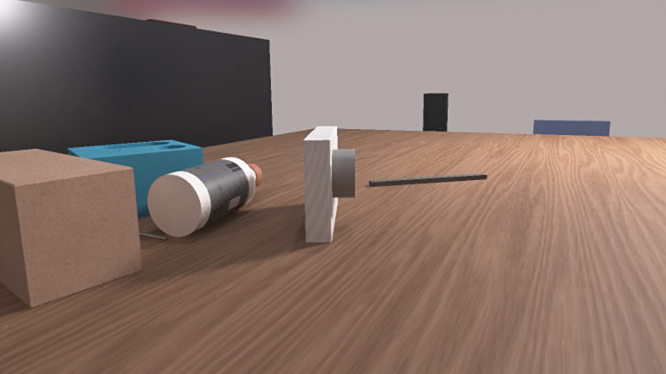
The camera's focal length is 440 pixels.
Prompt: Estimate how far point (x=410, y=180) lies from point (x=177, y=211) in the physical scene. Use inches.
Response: 13

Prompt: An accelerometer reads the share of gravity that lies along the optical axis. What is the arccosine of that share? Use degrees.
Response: 77

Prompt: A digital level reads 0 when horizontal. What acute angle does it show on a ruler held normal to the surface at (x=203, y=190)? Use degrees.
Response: 28

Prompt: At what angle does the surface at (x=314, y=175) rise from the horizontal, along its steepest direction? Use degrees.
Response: 90

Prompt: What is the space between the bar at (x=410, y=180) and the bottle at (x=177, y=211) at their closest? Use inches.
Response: 6

